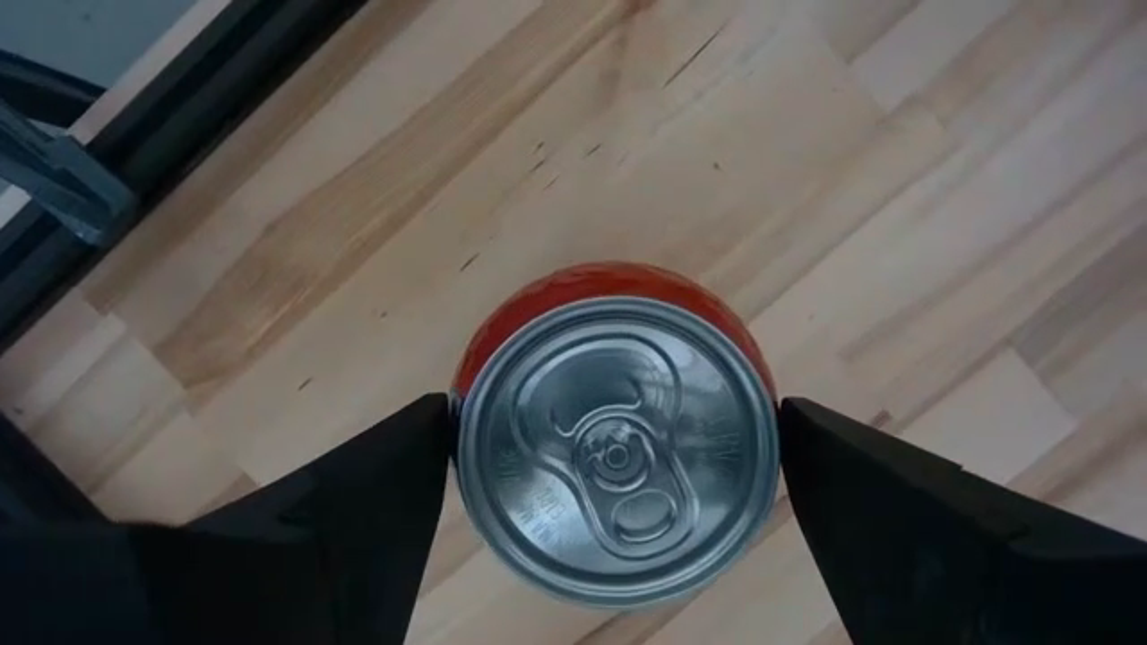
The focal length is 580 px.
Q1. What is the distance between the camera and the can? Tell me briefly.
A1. The can sits about 101 mm away.

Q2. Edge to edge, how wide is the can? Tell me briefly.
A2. Around 55 mm across.

